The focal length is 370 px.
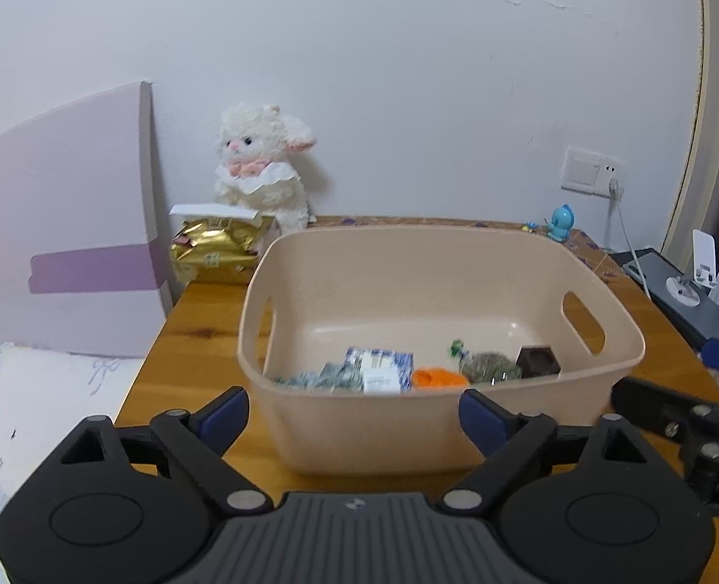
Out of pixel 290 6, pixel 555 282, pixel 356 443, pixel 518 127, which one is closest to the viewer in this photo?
pixel 356 443

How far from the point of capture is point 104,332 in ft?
2.169

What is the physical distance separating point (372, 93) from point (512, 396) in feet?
1.808

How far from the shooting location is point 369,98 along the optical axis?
1.882 ft

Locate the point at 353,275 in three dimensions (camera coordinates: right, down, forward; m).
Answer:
(-0.006, -0.018, 0.385)

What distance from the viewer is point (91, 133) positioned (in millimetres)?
500

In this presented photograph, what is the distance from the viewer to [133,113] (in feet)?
1.639

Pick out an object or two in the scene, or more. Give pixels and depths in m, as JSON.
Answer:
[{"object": "beige plastic tub", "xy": [433, 426], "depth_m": 0.212}, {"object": "white plush lamb", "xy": [260, 164], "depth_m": 0.523}]

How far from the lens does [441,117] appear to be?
59.5 centimetres

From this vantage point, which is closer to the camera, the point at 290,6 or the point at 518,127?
the point at 290,6

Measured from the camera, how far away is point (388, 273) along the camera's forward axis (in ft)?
1.269

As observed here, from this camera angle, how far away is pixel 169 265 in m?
0.677

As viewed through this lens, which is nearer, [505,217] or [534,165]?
[534,165]

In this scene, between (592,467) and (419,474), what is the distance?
0.230m

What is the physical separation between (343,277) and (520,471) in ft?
1.069

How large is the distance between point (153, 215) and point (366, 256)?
46.4 centimetres

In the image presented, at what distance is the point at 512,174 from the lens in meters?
0.656

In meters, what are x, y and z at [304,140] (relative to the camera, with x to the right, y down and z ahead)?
(-0.083, -0.231, 0.528)
